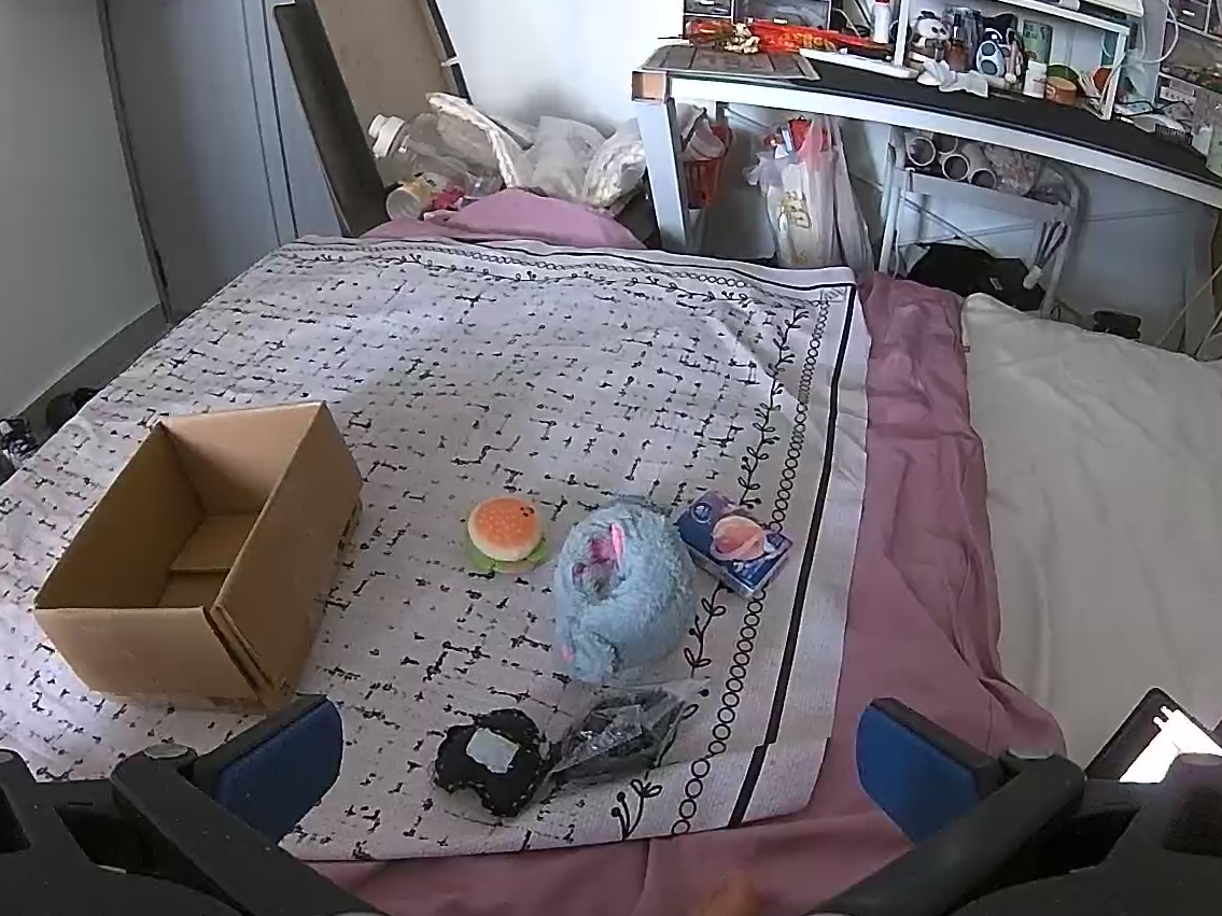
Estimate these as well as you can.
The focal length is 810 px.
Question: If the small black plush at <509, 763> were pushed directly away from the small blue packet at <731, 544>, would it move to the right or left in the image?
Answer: left

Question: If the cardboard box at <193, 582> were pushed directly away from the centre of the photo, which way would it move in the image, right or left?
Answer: left

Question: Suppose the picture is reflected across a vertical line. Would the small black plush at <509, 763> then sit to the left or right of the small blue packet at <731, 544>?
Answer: right

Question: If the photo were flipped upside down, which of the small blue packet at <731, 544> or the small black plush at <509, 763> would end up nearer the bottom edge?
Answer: the small blue packet

